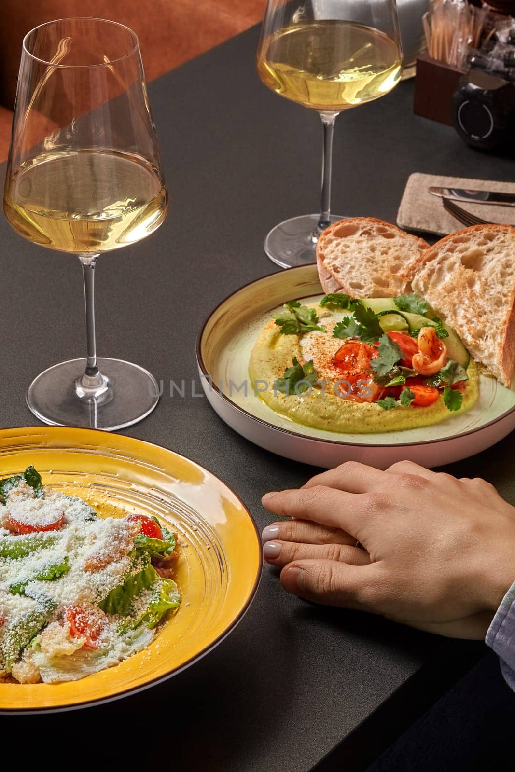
Give me the longest visible dimension of the cherry tomato half at pixel [34, 528].
27 mm
Tell me how wide the wine glass at pixel [84, 191] is.
90 mm
What's the slice of ciabatta bread at pixel [367, 258]'s width?
69 mm
